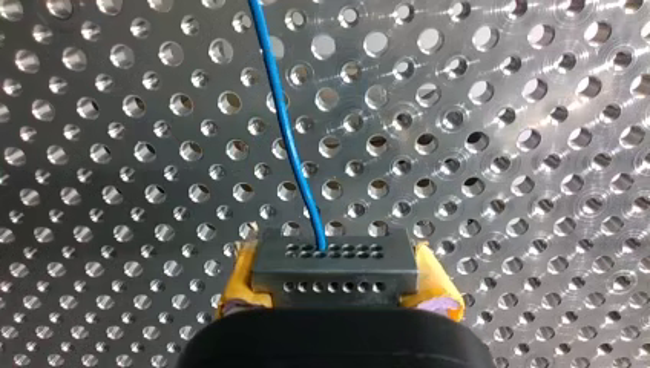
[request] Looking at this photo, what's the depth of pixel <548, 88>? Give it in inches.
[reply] 7.0 in.
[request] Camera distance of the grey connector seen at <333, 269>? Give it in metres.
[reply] 0.114 m.
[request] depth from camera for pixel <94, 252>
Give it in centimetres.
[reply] 22.5 cm.
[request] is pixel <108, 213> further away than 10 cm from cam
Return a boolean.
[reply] True
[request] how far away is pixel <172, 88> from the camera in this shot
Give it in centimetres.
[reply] 18.8 cm.
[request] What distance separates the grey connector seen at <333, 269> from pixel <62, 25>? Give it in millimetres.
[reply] 150 mm.
